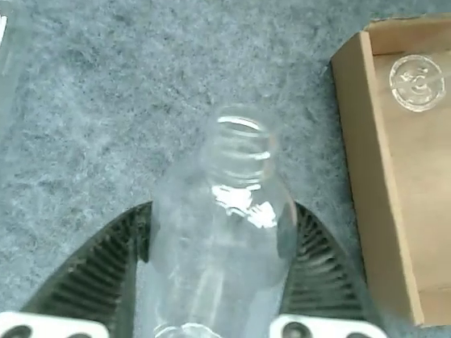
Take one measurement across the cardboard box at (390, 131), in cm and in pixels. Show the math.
Physical span ~ 15.8 cm
Endpoints: (390, 18), (390, 315)
Span in pixels = 315 - 18 = 297 px
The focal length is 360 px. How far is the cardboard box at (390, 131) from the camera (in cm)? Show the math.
Distance = focal length * physical span / span in pixels = 360 * 15.8 / 297 = 19.2 cm
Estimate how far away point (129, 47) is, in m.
0.23
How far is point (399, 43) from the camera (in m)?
0.22
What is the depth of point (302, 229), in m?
0.11
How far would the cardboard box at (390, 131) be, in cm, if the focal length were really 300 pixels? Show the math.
Distance = focal length * physical span / span in pixels = 300 * 15.8 / 297 = 16.0 cm
